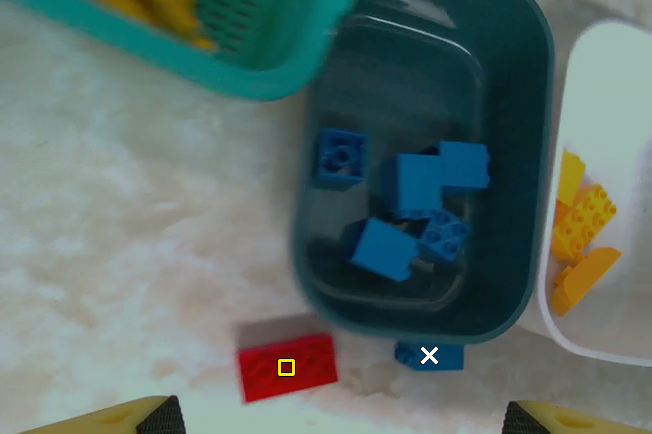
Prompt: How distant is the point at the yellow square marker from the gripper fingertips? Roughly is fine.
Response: Distance from the fingertips to the point at the yellow square marker: 19 cm.

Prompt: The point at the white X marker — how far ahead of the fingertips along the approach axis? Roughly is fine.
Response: Ignoring sideways offset, the point at the white X marker is ahead of the fingertips along the gripper's pointing direction by 17 cm.

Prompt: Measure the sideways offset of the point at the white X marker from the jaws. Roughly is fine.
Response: Relative to the jaws, the side-to-side position of the point at the white X marker is 6 cm to the right.

